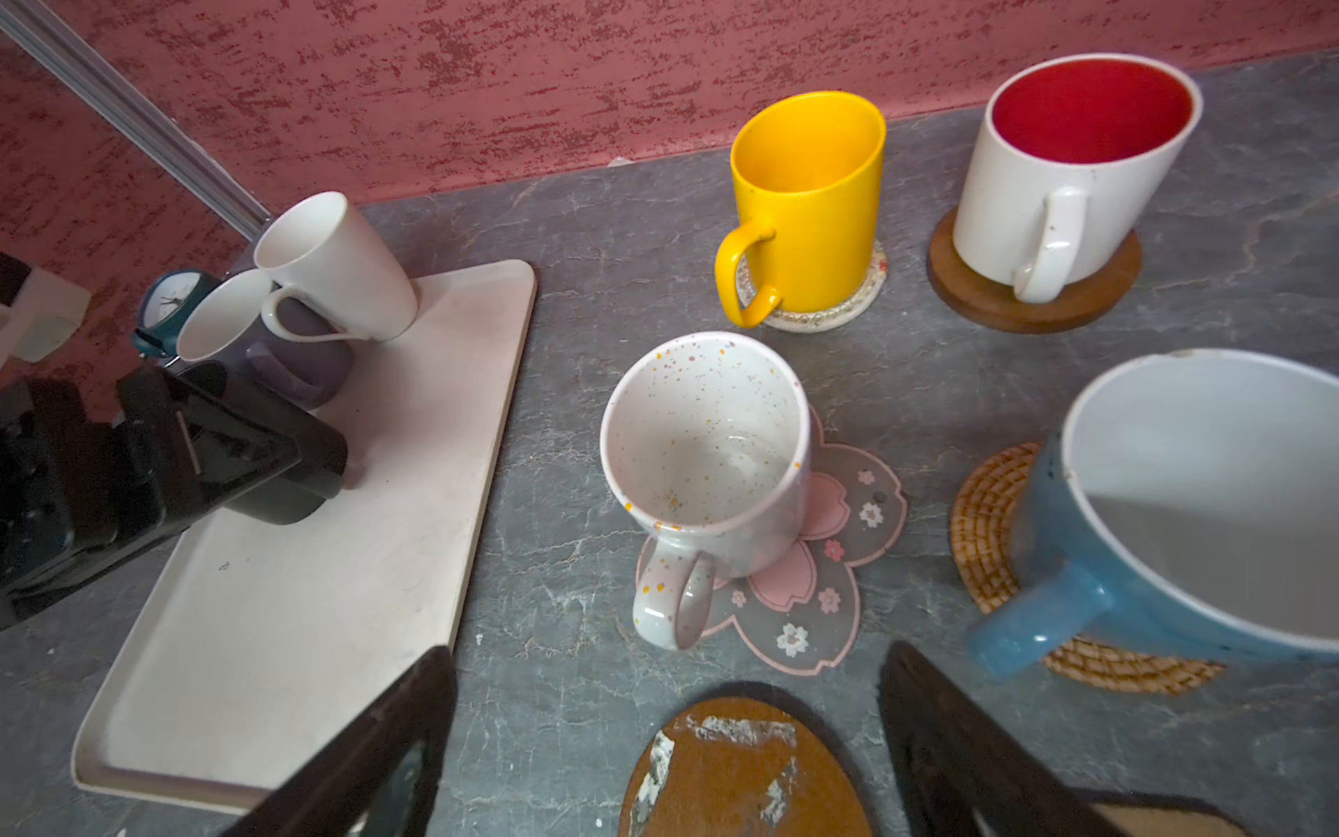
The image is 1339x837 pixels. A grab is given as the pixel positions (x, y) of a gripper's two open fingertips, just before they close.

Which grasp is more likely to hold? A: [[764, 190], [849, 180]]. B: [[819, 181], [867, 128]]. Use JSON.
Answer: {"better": "B", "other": "too_narrow"}

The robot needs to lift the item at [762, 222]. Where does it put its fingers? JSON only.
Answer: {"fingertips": [[727, 219], [891, 199]]}

